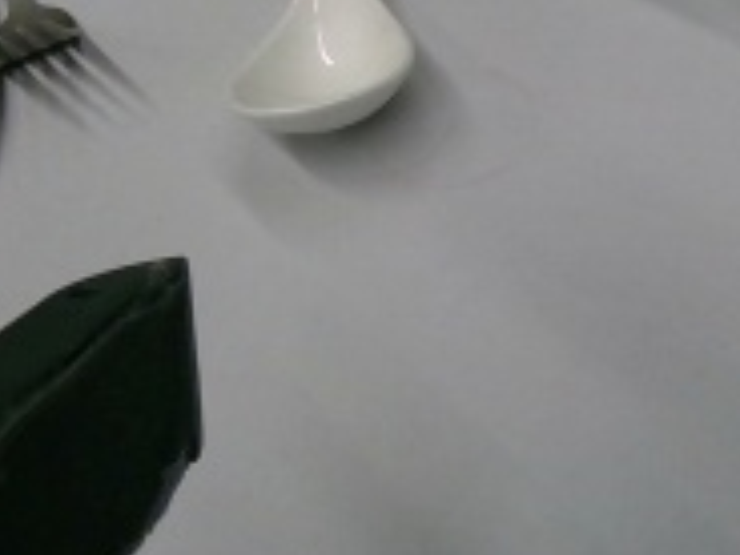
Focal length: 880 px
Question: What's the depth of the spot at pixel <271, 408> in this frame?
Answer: It's 6.5 inches away.

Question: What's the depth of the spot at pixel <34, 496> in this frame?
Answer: It's 2.7 inches away.

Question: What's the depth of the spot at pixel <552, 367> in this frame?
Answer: It's 6.1 inches away.

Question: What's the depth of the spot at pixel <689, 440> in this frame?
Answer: It's 5.5 inches away.

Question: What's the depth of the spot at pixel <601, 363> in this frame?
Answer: It's 6.0 inches away.

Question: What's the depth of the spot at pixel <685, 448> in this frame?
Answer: It's 5.5 inches away.

